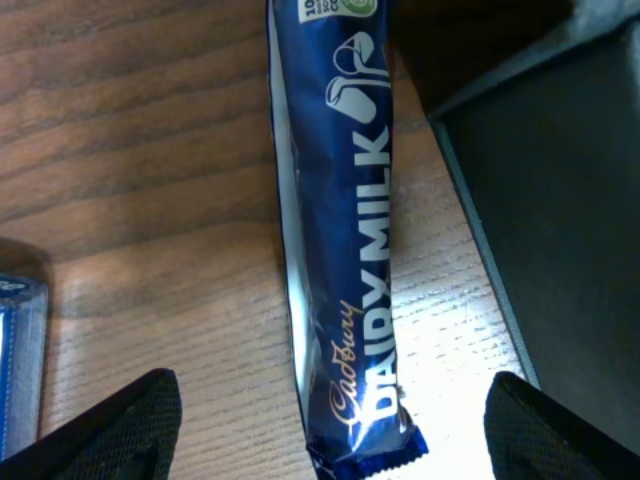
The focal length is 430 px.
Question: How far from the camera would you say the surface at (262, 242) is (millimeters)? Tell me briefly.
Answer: About 134mm.

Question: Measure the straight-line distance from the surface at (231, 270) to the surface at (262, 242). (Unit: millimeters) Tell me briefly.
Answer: About 13mm.

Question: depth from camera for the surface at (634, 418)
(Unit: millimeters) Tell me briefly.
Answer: Roughly 86mm from the viewpoint.

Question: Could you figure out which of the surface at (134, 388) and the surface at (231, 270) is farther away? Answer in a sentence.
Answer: It would be the surface at (231, 270).

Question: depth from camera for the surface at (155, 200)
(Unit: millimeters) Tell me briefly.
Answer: Close to 132mm.

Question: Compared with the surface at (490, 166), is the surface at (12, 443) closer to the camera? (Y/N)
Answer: N

